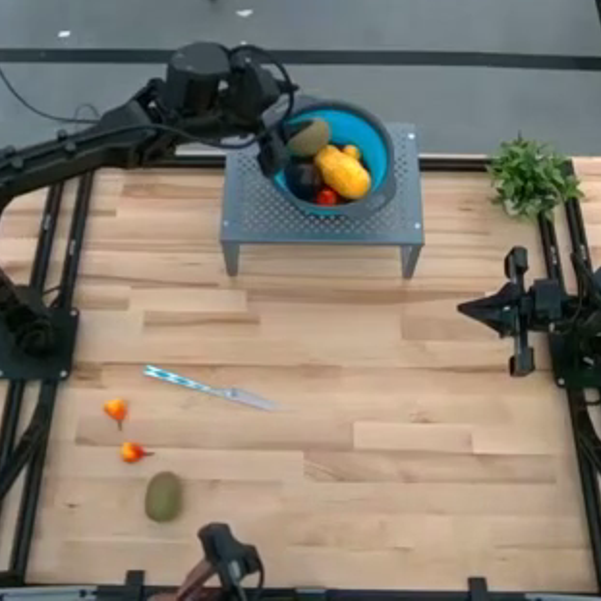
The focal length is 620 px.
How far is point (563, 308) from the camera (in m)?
0.851
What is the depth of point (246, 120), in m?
0.812
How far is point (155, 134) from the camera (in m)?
0.746
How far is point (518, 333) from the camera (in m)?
0.860
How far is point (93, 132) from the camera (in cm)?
73.7
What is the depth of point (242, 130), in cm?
83.4
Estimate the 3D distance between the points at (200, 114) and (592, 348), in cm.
66.7
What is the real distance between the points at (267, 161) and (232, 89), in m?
0.103
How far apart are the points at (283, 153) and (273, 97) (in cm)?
7.6
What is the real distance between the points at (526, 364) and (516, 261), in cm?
14.5
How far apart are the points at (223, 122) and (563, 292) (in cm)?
52.2
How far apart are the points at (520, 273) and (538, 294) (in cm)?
8.8
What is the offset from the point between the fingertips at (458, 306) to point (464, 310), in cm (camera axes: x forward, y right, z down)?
-0.8, 0.6, 0.5
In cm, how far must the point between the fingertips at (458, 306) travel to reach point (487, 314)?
4.1
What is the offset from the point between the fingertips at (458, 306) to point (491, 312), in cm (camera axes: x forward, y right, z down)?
-1.7, 4.2, 0.7
